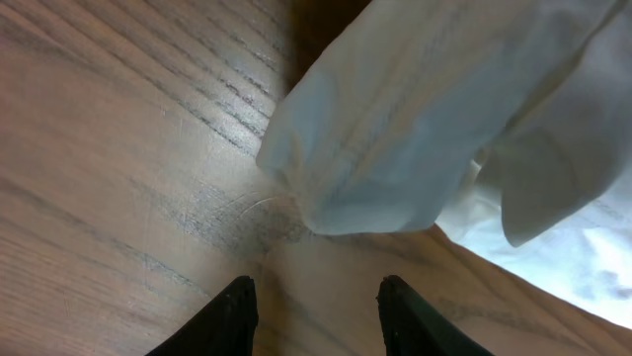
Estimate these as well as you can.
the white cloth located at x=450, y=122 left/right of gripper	right
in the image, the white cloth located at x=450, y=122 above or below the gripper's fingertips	above
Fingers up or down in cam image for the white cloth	up
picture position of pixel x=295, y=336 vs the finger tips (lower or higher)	lower
